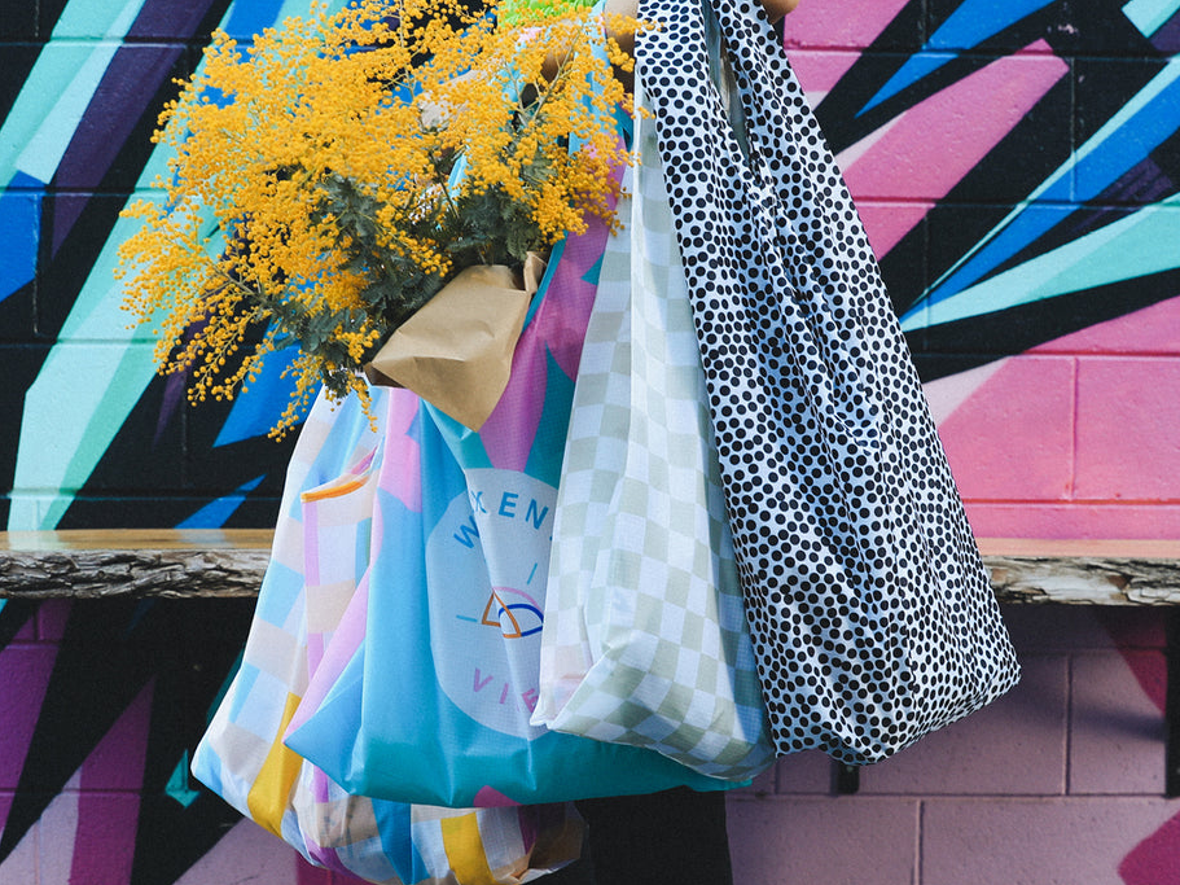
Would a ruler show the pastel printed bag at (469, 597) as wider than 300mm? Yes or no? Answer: Yes.
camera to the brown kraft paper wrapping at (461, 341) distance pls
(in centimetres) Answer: About 141.6cm.
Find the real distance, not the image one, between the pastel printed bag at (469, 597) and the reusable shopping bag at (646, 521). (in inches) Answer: About 7.2in.
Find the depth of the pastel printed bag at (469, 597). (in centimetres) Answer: About 151.8cm.
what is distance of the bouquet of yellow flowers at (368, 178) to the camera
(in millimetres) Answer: About 1416mm.
